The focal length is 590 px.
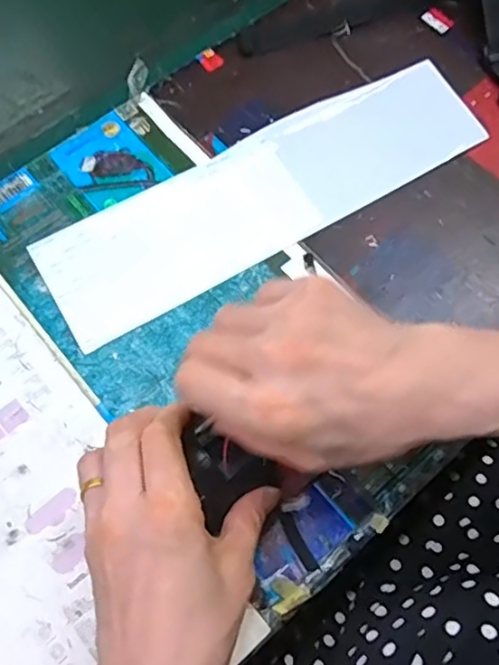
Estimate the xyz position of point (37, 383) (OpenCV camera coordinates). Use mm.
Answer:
(-147, 36, 410)

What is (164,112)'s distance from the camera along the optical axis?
1.644ft

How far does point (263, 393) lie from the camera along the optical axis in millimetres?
268

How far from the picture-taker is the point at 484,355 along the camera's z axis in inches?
11.74

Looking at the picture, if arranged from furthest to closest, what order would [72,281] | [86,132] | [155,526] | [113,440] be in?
[86,132] > [72,281] > [113,440] > [155,526]

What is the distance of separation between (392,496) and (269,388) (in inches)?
6.13

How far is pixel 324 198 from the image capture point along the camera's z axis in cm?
46.6

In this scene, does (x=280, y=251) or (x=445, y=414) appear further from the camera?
(x=280, y=251)

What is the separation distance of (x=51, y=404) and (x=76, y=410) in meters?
0.018

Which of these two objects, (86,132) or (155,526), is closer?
(155,526)

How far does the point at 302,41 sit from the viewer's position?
53.3 cm

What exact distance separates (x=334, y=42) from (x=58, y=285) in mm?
326

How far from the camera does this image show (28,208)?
1.538 ft

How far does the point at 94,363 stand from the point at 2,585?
14.9 centimetres

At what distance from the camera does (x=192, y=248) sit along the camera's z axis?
44.8cm

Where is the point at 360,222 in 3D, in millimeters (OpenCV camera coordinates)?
(86, -85, 457)

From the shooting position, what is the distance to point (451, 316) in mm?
424

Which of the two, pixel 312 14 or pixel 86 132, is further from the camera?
pixel 312 14

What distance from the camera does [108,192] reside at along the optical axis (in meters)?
0.472

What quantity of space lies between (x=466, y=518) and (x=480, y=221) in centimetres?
24.4

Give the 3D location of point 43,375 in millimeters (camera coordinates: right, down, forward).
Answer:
(-143, 30, 413)

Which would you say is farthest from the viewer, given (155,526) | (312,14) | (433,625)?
(312,14)

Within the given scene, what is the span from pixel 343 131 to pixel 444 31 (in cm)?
15.8
